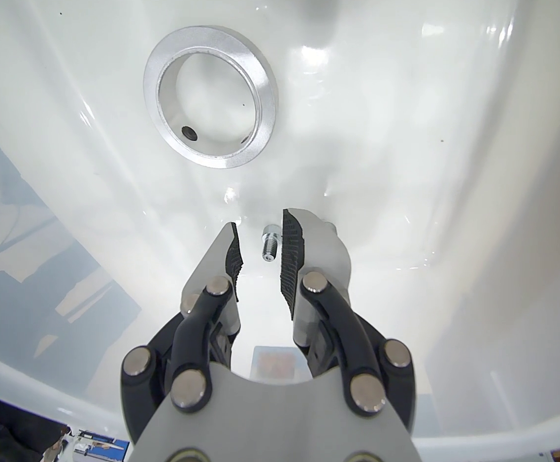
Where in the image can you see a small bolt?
(268, 243)

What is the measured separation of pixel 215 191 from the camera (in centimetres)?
13.0

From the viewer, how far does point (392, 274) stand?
162mm

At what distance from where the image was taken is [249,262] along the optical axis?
0.549 feet

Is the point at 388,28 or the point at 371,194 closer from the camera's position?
the point at 388,28

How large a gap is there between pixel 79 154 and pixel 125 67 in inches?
2.06

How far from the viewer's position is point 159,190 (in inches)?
5.21

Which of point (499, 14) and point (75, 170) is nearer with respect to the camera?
point (499, 14)

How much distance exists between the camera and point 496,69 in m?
0.082

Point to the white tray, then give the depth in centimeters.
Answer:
(445, 149), 10.5 centimeters

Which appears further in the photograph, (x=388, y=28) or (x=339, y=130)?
(x=339, y=130)

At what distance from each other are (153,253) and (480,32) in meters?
0.201

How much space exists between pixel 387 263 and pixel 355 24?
13.1cm

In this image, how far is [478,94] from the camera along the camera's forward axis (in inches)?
3.49

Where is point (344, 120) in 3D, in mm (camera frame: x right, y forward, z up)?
(27, 100, 47)

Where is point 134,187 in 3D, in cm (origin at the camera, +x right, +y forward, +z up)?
(-8.2, 13.2, 2.4)

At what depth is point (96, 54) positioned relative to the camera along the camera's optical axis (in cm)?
8.9

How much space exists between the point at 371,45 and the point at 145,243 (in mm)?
162

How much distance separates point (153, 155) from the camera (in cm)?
11.8
